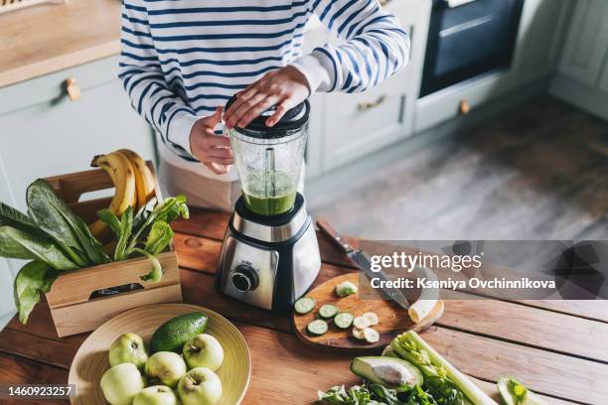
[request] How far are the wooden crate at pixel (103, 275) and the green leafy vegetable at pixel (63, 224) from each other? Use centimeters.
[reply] Approximately 11.5 cm.
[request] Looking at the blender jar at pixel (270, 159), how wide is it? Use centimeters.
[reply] Maybe 12.7 cm.
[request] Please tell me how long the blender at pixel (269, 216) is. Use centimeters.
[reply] I'd guess 36.5 cm.
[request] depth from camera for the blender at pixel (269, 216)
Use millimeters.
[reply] The camera is 1792 mm from the blender at pixel (269, 216).
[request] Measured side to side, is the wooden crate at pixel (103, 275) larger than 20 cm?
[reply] yes
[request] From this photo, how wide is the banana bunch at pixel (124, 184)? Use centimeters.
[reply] Maybe 13.1 cm.
